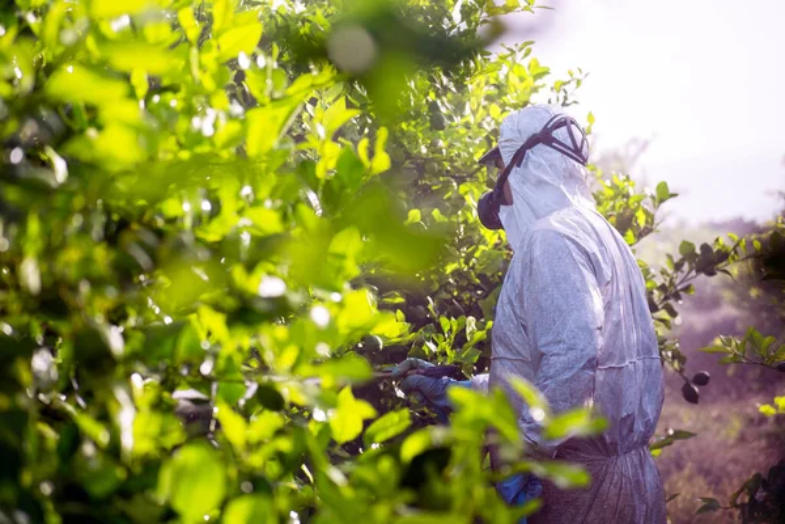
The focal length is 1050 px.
**Question:** how long the green leaf at (84, 87) in real life
**Answer:** I'd guess 0.08 meters.

**Question:** How far are the protective suit hood at (539, 172) and the sunlit leaf at (192, 481) from each other?
**Answer:** About 1.54 meters apart.

**Question:** the green leaf at (84, 87) vs the protective suit hood, which is further away
**Answer:** The protective suit hood is deeper.

**Question:** How far from the blue safety glove at (427, 387) is the green leaf at (84, 87)?
**Answer:** My estimate is 1.37 meters.

